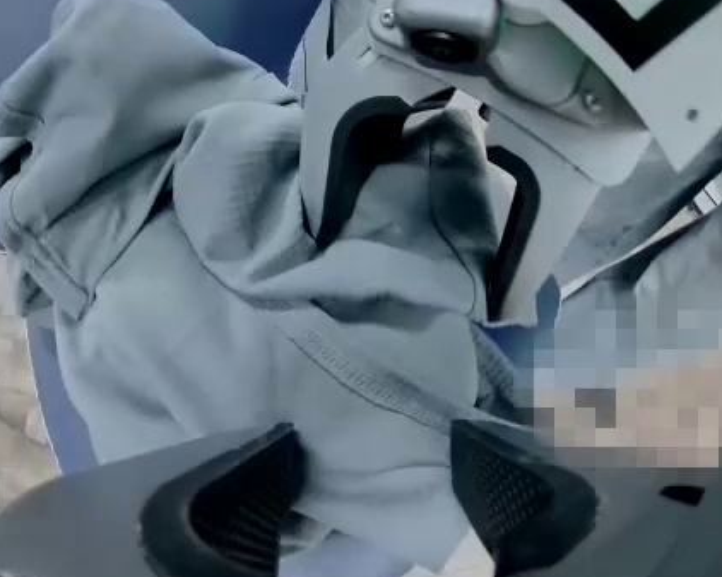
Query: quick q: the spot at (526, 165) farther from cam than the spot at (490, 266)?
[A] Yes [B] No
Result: [B]
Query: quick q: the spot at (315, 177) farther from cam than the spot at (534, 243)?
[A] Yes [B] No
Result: [A]
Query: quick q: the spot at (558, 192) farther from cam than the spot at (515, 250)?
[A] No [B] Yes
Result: [A]
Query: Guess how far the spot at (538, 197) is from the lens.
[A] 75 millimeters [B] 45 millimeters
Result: [A]
